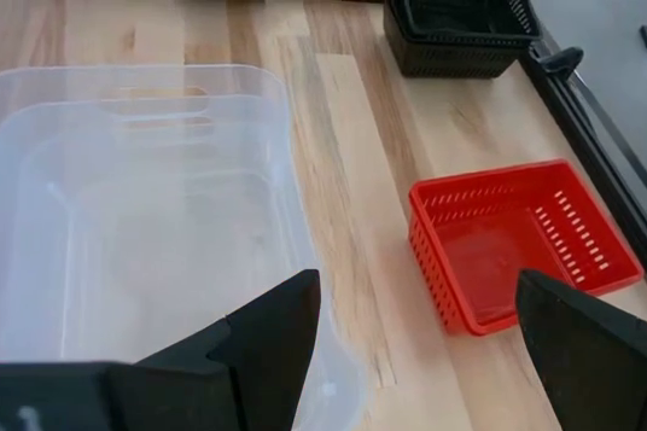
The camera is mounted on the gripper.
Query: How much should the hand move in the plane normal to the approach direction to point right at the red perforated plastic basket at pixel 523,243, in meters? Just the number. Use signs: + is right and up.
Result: 0.118, -0.087
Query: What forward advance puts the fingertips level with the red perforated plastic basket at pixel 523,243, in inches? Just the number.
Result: 8.9
